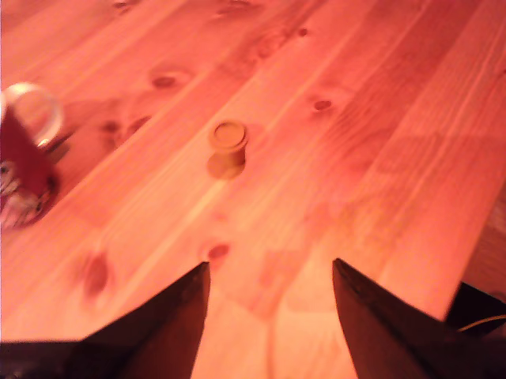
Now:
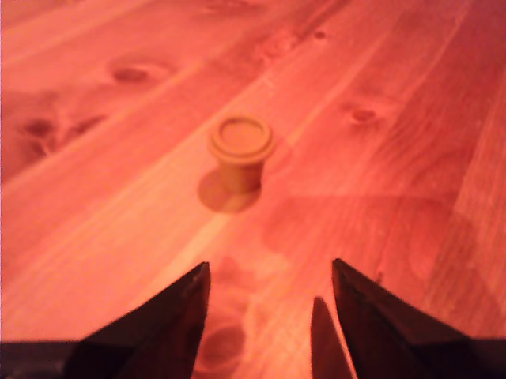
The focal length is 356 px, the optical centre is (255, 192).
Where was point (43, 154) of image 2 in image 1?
[115, 145]
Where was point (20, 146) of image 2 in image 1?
[102, 140]
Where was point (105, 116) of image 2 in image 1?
[150, 116]
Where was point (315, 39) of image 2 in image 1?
[298, 36]
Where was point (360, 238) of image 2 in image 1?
[301, 193]
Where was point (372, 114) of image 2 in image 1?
[328, 104]
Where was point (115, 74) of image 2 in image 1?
[154, 82]
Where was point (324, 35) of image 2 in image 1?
[306, 32]
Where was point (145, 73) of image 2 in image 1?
[174, 79]
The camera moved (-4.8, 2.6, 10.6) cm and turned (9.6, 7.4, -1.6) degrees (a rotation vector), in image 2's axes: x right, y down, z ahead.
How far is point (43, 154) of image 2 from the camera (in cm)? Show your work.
In image 1: (115, 145)
Lens distortion: small
With the camera's turn undone = (115, 145) rotated by (-9.6, -7.4, 1.6) degrees = (61, 199)
Shift in y = 199 - 154 = 45 px
Pixels from centre = 199 - 192 = 7 px
Depth = (focal length · move down - pixels from centre · move ahead) / shift = (356 · 2.6 - 7 · 10.6) / 45 = (925.6 - 74.2) / 45 = 851.4 / 45 = 18.9 cm
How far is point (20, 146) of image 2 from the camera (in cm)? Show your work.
In image 1: (102, 140)
Lens distortion: small
With the camera's turn undone = (102, 140) rotated by (-9.6, -7.4, 1.6) degrees = (47, 193)
Shift in y = 193 - 146 = 47 px
Pixels from centre = 193 - 192 = 1 px
Depth = (focal length · move down - pixels from centre · move ahead) / shift = (356 · 2.6 - 1 · 10.6) / 47 = (925.6 - 10.6) / 47 = 915 / 47 = 19.5 cm
